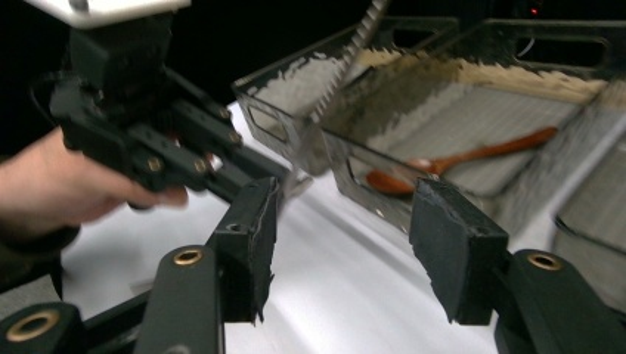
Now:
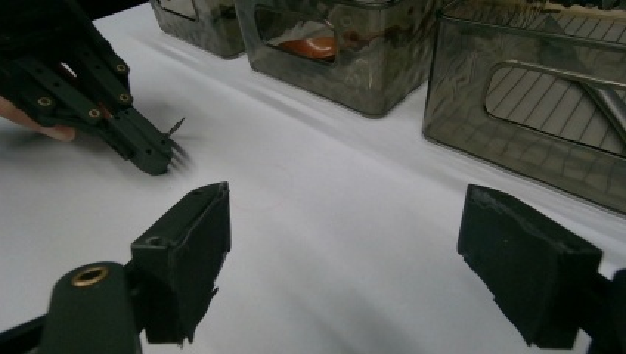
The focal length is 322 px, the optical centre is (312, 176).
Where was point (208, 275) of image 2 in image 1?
on the gripper
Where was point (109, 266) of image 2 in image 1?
on the gripper
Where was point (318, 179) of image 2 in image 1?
out of view
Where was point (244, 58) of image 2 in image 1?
[332, 177]
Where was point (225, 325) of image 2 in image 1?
out of view
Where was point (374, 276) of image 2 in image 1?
out of view
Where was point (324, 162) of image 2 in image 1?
[425, 335]
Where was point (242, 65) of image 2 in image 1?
[331, 187]
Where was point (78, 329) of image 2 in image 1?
on the gripper
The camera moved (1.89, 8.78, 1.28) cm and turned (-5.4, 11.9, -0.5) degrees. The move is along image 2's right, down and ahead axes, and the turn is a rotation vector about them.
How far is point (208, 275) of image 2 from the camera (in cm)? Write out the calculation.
Same point in image 1: it moves with the camera, so can't triangulate
Depth by eye: about 8.0 cm
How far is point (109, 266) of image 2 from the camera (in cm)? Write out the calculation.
Same point in image 1: it moves with the camera, so can't triangulate
Depth by eye: about 6.2 cm
